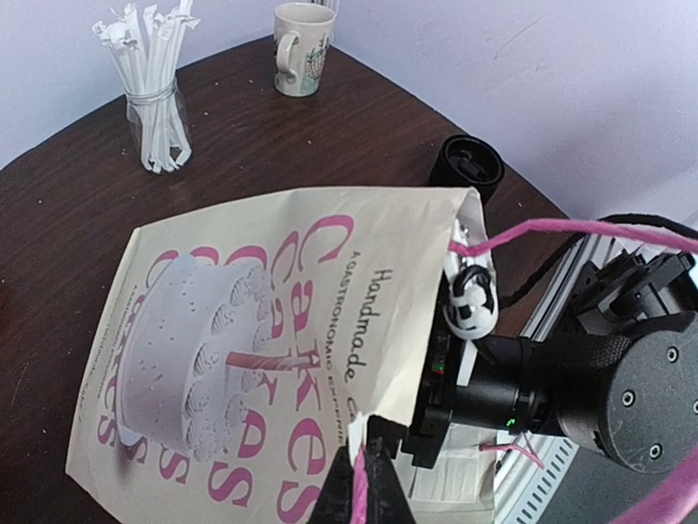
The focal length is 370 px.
Now find how far pixel x=505, y=300 is from pixel x=359, y=378. In centimeters, please. 37.3
If you measured from the camera, would pixel x=303, y=431 or pixel x=116, y=140 be closer? pixel x=303, y=431
What is the depth value of pixel x=438, y=304 (centimeters)? 16.2
Depth to pixel x=359, y=378, please. In centimeters, please. 9.4
